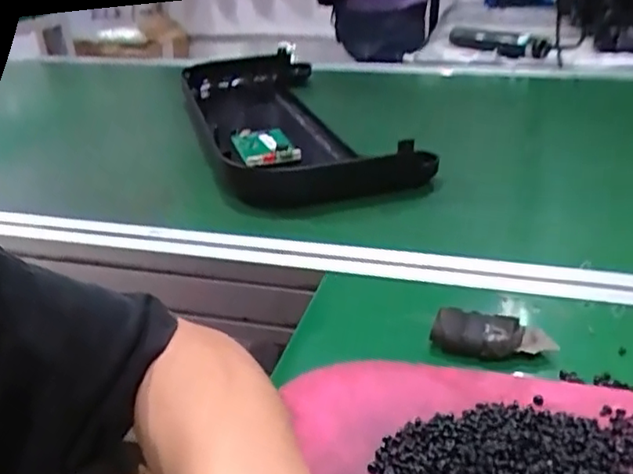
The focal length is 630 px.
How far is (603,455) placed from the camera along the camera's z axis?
296 mm

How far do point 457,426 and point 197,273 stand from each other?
29.2 centimetres

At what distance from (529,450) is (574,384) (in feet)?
0.224

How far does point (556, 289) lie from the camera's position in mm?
456

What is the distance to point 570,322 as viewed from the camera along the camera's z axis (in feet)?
1.318

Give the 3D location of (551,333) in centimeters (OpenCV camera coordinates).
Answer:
(14.9, 6.1, 39.7)

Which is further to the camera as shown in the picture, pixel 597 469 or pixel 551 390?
pixel 551 390

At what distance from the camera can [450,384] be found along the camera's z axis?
13.81 inches

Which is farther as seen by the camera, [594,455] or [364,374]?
[364,374]

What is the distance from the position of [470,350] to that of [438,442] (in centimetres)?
8.8

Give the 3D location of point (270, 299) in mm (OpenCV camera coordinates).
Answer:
(-38, 52, 522)

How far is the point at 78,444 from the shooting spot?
1.005 feet

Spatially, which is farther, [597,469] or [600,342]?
[600,342]

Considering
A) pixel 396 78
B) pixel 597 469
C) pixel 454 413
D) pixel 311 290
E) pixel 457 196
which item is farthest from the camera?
pixel 396 78

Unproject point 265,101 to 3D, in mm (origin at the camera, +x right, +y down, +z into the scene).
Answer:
(-78, -207, 952)

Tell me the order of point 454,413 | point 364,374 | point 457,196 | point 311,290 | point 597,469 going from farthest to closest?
point 457,196
point 311,290
point 364,374
point 454,413
point 597,469

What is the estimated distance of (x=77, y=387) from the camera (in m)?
0.291

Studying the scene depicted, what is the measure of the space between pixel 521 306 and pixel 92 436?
0.274 metres

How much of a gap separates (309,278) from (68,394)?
232 millimetres

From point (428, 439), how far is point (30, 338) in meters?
0.195

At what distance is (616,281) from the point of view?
454 mm

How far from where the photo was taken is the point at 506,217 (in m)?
0.625

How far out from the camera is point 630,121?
1.785ft
